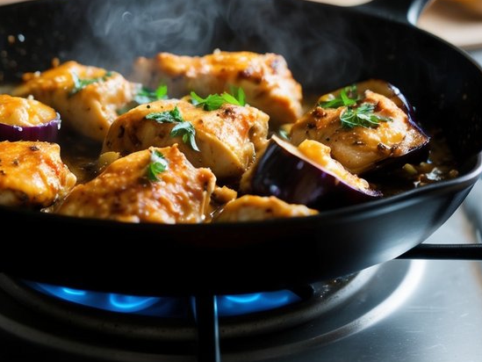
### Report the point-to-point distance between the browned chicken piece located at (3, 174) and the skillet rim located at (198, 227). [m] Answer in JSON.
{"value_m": 0.131}

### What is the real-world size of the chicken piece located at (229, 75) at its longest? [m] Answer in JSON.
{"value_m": 0.089}

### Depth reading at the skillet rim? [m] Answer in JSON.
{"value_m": 0.768}

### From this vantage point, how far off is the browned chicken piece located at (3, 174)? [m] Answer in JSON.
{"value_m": 0.862}

